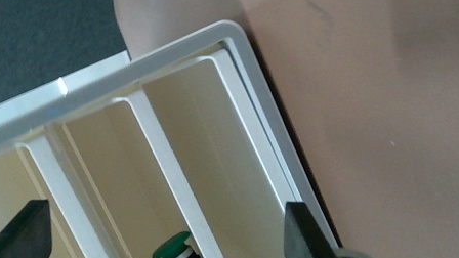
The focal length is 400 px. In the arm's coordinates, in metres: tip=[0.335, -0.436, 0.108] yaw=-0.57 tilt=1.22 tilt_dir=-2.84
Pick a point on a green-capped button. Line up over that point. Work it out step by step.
Green-capped button: at (174, 250)
Going straight down, the gripper lands at: (370, 103)
Gap right in the picture ≈ -0.039 m
Gap up in the picture ≈ -0.195 m
Picture right, in the arm's axes = (cos(yaw), sin(yaw)) = (cos(-0.57), sin(-0.57)) = (0.842, -0.540)
Picture up, in the arm's axes = (-sin(yaw), cos(yaw)) = (0.540, 0.842)
Move = gap right × picture right + gap up × picture up = -0.039 × (0.842, -0.540) + (-0.195) × (0.540, 0.842) = (-0.138, -0.143) m
Goal = tip + move = (0.335, -0.436) + (-0.138, -0.143) = (0.197, -0.579) m
Length of the move = √((-0.138)² + (-0.143)²) = 0.199 m
Already lined up (within 0.02 m)? 0.199 ≥ 0.02, so no
